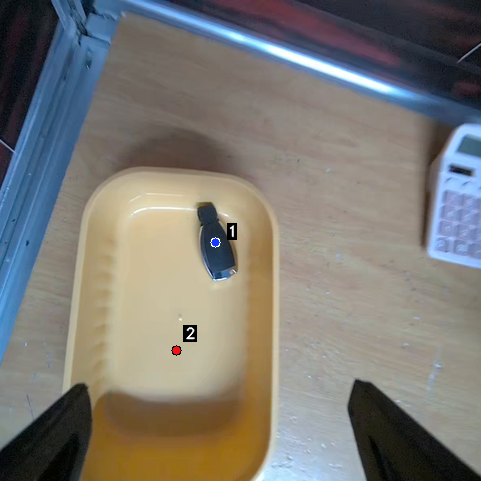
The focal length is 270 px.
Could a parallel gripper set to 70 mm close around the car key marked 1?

Yes.

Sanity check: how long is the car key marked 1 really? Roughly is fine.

79 mm.

